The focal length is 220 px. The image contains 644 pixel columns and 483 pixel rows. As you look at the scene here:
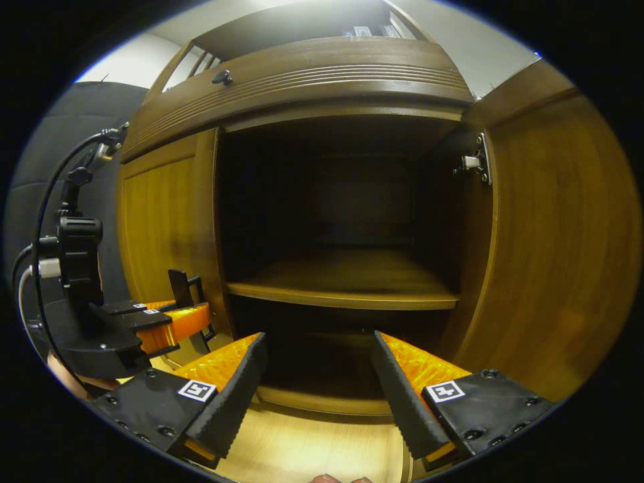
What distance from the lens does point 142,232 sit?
0.819 feet

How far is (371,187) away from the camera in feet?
1.673

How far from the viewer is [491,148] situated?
4.59 inches

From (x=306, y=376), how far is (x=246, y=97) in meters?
0.562

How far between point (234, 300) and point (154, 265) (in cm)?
15.0

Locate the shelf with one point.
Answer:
[348, 285]

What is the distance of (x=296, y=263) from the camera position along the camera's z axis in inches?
13.83

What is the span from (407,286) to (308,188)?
0.401 metres

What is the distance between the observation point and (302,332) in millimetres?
563

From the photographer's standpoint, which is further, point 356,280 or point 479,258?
point 356,280

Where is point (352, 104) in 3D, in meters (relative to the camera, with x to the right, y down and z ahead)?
(0.030, -0.157, 0.173)

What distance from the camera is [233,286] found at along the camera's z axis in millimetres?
244

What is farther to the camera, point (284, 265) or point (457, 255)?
point (284, 265)

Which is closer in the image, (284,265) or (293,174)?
(284,265)

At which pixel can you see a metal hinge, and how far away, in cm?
(474, 160), 14.2 cm

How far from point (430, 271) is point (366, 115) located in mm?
246

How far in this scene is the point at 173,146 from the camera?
0.695 ft

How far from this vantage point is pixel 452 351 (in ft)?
0.550

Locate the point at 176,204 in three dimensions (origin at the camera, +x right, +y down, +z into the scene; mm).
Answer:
(-186, -54, 227)
